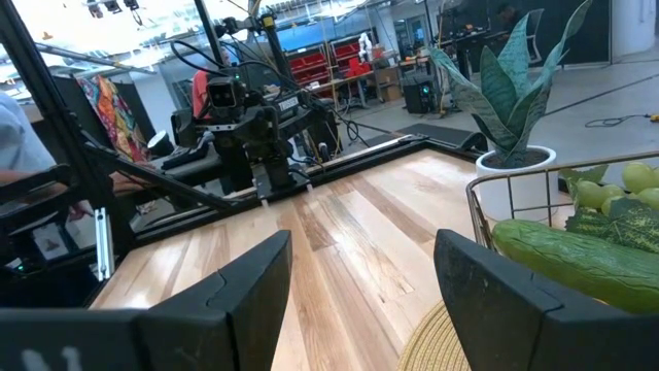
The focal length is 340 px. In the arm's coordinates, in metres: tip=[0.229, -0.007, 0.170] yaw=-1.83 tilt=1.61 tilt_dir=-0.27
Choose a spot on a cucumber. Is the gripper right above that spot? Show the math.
Cucumber: at (610, 271)
Where the gripper would land: below the image
Error right in the image: about 0.136 m
Error up in the image: about 0.074 m
Image right, in the arm's axes = (cos(yaw), sin(yaw)) = (cos(-1.83), sin(-1.83)) = (-0.256, -0.967)
Image up, in the arm's axes = (-sin(yaw), cos(yaw)) = (0.967, -0.256)
Move = error right * image right + error up * image up = 0.136 * (-0.256, -0.967) + 0.074 * (0.967, -0.256) = (0.037, -0.150) m
Target = tip + move = (0.229, -0.007) + (0.037, -0.150) = (0.266, -0.157) m
Distance to move = sqrt(0.037^2 + (-0.150)^2) = 0.154 m
Lined up (within 0.02 m)? 0.154 >= 0.02, so no
